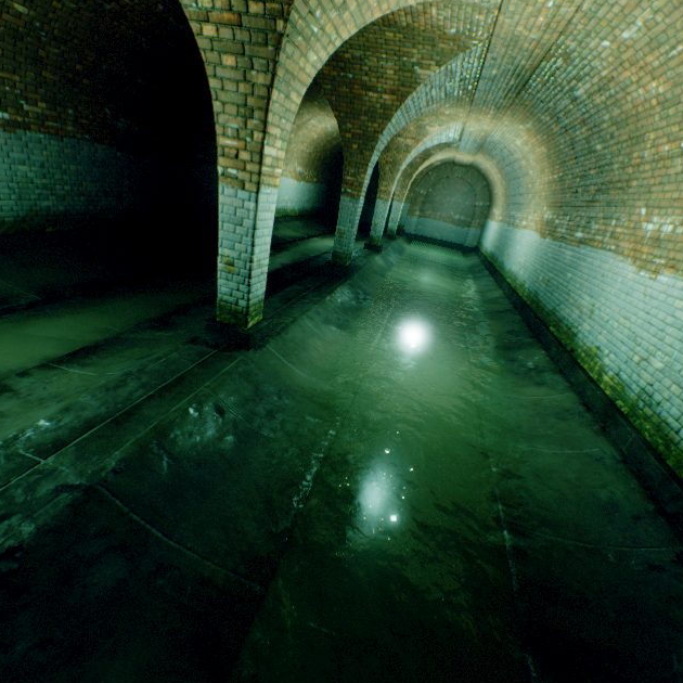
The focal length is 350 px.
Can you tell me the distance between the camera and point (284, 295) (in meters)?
6.49

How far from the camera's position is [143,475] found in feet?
8.19

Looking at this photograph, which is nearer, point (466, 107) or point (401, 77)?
point (401, 77)

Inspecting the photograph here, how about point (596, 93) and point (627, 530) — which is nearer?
point (627, 530)

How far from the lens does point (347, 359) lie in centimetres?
534

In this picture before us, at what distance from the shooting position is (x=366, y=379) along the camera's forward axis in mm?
5163

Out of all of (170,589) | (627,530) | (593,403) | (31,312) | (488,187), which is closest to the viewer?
(170,589)

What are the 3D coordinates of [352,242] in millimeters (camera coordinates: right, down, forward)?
(285, -2506, 8765)

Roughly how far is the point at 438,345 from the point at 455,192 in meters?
17.3

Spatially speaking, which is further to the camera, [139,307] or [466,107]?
[466,107]

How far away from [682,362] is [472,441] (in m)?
2.22

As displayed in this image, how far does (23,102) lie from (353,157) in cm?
582

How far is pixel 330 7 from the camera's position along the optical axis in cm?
309

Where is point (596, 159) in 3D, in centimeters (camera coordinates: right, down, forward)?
(450, -320, 612)

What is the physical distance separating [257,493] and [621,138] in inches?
271

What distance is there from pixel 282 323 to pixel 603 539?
171 inches

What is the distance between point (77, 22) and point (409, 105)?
229 inches

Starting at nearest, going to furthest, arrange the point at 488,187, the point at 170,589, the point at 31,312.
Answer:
the point at 170,589 < the point at 31,312 < the point at 488,187

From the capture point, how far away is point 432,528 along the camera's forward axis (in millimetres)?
3011

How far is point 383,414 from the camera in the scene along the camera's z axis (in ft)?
14.5

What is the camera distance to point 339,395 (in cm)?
440

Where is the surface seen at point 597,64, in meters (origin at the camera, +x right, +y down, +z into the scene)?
(3.47, -3.75, 4.71)

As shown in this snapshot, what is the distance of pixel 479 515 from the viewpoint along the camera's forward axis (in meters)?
3.24
